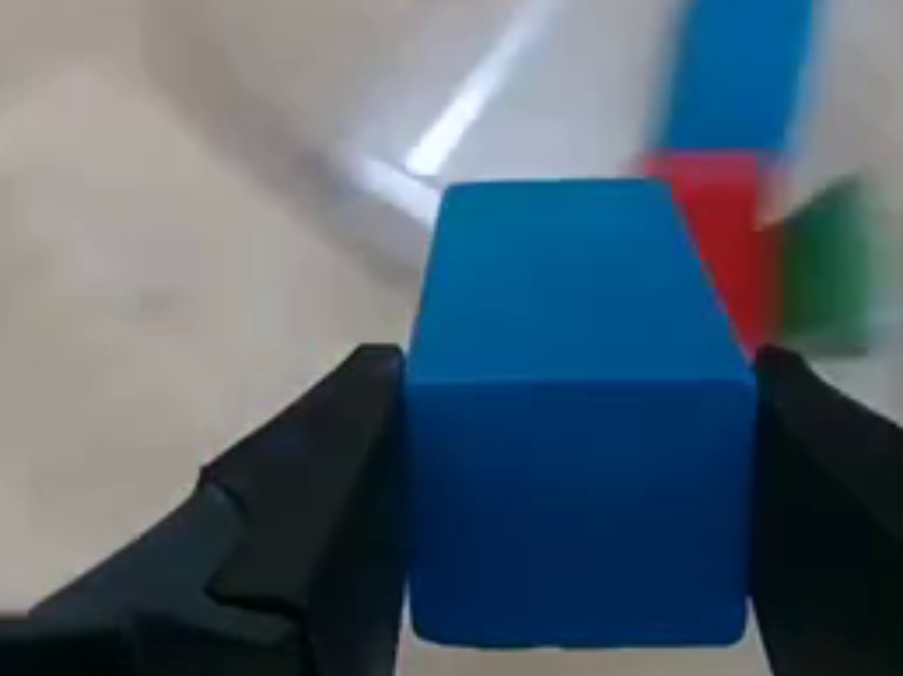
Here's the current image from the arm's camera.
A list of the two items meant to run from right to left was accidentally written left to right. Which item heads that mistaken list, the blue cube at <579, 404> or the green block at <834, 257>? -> the blue cube
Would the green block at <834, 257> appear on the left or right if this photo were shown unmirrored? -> right
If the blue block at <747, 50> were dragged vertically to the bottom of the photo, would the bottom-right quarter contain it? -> yes
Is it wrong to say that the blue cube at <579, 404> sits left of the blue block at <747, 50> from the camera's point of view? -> no
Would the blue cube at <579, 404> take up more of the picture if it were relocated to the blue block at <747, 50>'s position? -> no
